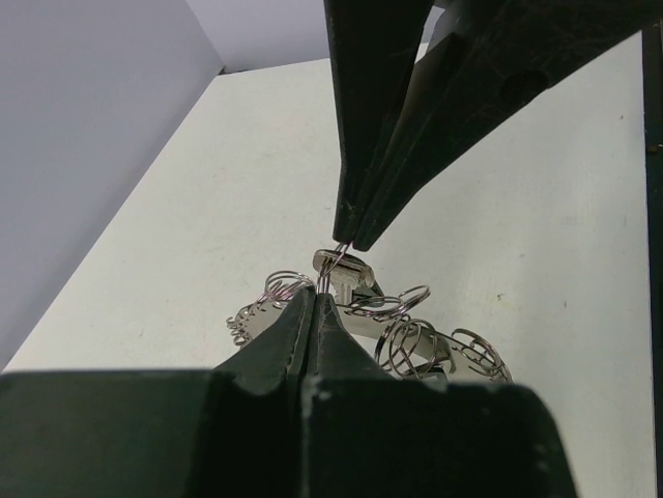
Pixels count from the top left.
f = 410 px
[request] The point at (174, 361) is less than 28 inches from camera, true? Write 1 for yes and 0 for no.
[reply] 1
[request] Tell me how far into the scene the point at (83, 333) sits, measured from the camera. In inches, please. Use a full sentence.
[reply] The point at (83, 333) is at a depth of 20.7 inches.
[request] Would the point at (209, 201) be more than 45 inches from the camera in this shot? Write 1 for yes and 0 for no.
[reply] 0
[request] Roughly how far is the point at (174, 361) from the point at (512, 134) in the actual scene, in inches? Use a full sentence.
[reply] The vector from the point at (174, 361) to the point at (512, 134) has a length of 17.8 inches.
[request] Depth reading at the point at (185, 332), in inches? Use a full sentence.
[reply] The depth of the point at (185, 332) is 18.2 inches.
